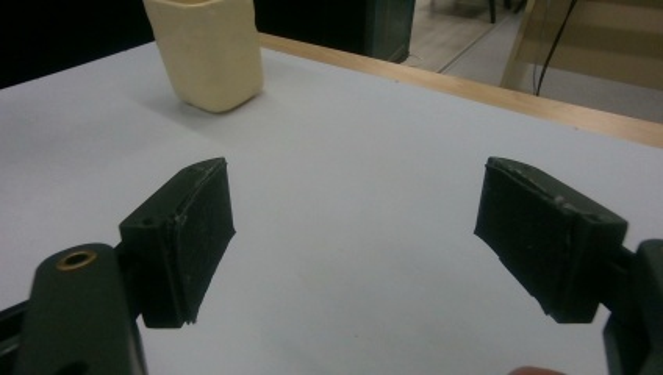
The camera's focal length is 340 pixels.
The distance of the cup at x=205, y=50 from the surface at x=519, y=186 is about 0.32 m.
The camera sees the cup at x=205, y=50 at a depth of 0.32 m.
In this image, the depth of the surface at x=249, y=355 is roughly 0.18 m.
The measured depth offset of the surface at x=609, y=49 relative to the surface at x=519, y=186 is 1.13 m.
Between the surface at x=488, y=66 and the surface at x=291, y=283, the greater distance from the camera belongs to the surface at x=488, y=66.
